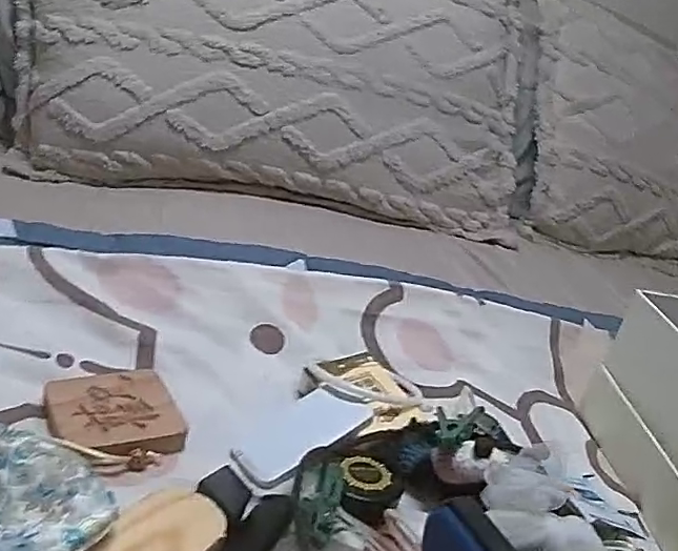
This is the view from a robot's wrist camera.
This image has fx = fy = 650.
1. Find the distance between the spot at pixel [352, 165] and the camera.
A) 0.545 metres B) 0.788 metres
B
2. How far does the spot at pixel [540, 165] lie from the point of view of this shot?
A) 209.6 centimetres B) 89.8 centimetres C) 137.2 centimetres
B
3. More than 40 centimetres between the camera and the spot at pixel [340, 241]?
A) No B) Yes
B
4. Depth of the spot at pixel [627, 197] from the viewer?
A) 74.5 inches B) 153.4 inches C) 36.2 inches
C
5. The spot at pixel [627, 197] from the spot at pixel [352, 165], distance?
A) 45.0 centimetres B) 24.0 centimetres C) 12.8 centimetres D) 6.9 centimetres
A
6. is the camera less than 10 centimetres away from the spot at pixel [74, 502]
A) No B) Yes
A
